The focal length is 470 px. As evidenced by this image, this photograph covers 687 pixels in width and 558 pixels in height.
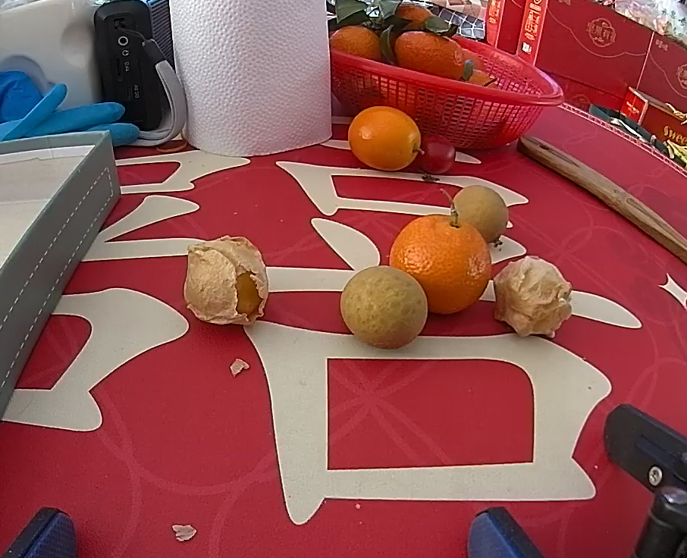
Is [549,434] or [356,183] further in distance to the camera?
[356,183]

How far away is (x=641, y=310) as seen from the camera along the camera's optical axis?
18.9cm

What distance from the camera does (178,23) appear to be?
0.650ft

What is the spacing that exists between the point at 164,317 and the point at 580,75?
1492 millimetres

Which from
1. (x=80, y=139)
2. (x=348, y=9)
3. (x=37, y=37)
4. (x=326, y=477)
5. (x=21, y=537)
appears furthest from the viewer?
(x=348, y=9)

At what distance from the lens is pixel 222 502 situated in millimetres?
104

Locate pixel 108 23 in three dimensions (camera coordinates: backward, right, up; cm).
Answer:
(-20.8, -11.9, 15.1)

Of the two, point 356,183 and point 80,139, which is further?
point 356,183

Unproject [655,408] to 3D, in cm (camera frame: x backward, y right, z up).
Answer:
(-14.6, 12.3, -4.1)

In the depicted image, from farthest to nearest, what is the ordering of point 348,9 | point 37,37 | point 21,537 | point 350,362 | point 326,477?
1. point 348,9
2. point 37,37
3. point 350,362
4. point 326,477
5. point 21,537

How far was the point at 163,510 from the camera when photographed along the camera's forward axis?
0.326ft

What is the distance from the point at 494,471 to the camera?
12.0 centimetres

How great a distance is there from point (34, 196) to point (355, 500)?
8.03 inches

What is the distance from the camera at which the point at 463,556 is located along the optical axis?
10.1 cm

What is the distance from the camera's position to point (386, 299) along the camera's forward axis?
136 mm

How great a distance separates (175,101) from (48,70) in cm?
8.7

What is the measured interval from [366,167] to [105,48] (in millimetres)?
162

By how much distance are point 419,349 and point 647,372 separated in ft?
0.33

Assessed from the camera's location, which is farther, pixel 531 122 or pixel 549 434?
pixel 531 122

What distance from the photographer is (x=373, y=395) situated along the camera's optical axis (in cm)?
13.5

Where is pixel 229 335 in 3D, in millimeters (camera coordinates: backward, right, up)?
(-145, -37, -18)

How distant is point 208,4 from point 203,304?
0.15m

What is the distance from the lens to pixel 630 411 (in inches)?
4.66
